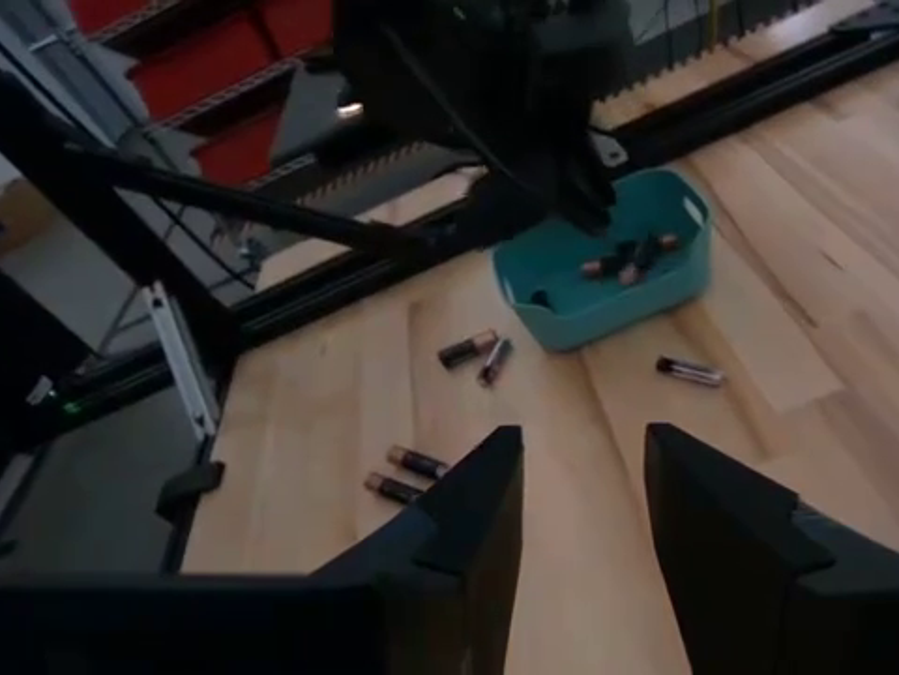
Measured from the fingertips, the teal tray at (660, 207) is 40.1 cm away.
